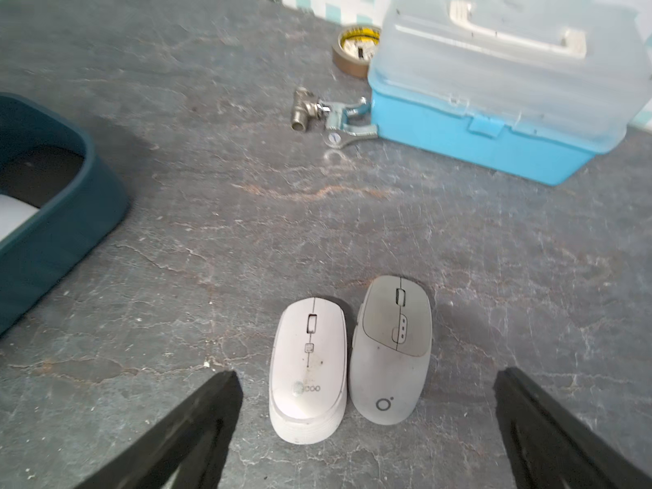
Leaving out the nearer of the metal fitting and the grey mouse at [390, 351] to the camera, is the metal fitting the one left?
yes

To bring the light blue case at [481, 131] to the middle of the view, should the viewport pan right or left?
right

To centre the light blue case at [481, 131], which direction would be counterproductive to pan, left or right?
left

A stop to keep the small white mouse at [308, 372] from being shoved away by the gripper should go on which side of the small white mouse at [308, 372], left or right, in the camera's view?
left

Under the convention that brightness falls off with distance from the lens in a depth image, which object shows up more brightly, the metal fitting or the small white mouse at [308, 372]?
the small white mouse

